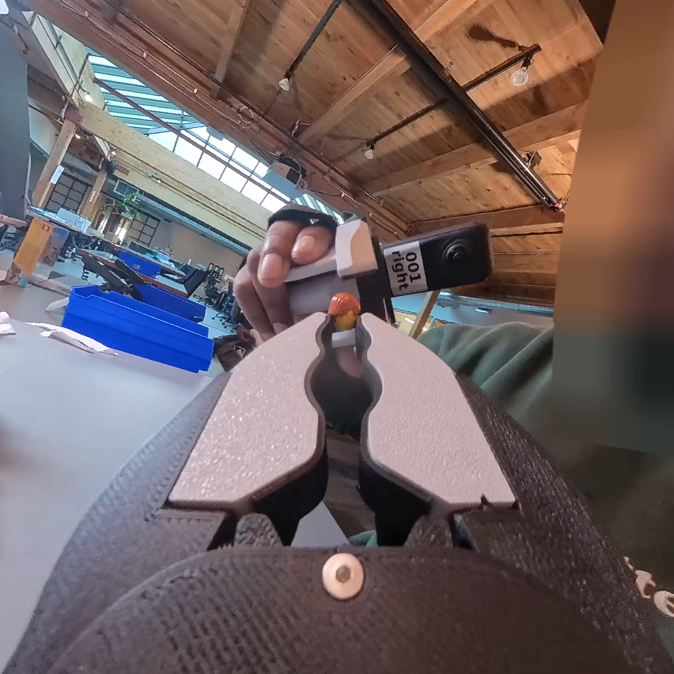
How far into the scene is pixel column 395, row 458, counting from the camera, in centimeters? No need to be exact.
The camera is 7 cm from pixel column 395, row 458.
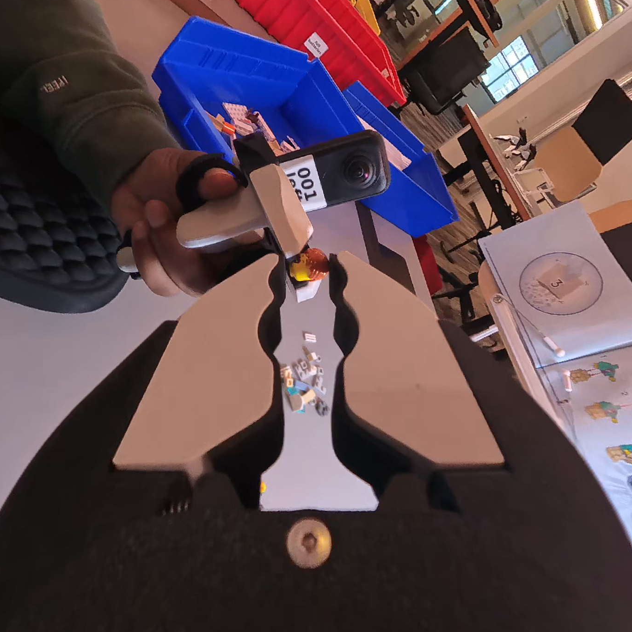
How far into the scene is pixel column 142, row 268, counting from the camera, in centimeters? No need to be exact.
The camera is 21 cm from pixel column 142, row 268.
